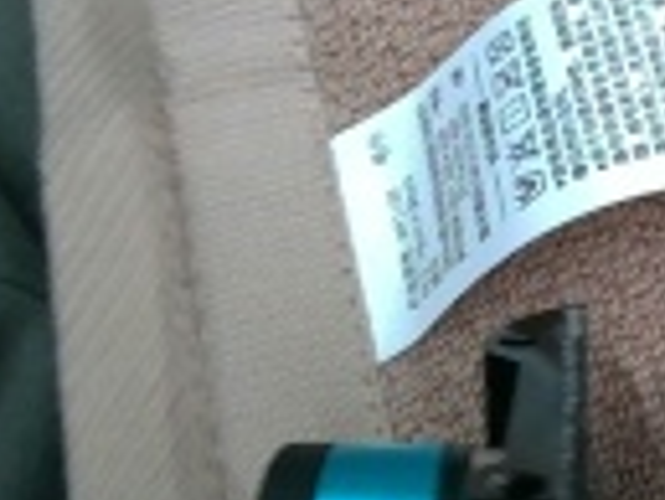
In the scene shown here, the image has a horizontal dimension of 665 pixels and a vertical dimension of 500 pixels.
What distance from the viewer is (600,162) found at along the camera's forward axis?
0.140m

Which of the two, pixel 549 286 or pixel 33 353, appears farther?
pixel 33 353

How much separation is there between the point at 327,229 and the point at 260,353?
0.024 meters

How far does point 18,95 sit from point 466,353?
175 millimetres

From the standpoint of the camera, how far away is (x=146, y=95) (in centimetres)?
17.8

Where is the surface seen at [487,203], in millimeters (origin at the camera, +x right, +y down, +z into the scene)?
(20, -6, 147)

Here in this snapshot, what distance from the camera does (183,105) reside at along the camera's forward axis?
0.580 ft

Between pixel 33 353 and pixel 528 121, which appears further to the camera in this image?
pixel 33 353

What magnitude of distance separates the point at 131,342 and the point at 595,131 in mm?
64

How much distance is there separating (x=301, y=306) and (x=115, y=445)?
0.030m

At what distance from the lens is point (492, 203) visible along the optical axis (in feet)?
0.480

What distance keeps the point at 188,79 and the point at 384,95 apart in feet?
0.096

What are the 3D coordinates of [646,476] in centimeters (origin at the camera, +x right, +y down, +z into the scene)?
(3.7, 2.7, 12.9)

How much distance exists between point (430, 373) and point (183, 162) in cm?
5.2

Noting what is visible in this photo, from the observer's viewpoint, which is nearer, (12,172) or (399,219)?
(399,219)

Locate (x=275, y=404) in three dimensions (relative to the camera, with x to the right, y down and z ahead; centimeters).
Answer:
(-0.6, 1.9, 14.0)

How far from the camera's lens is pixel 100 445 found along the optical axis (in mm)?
136

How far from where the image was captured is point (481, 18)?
176 millimetres

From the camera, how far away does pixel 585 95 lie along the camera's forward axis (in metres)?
0.148

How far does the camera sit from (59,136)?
0.174 m

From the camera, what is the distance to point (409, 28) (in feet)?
0.583
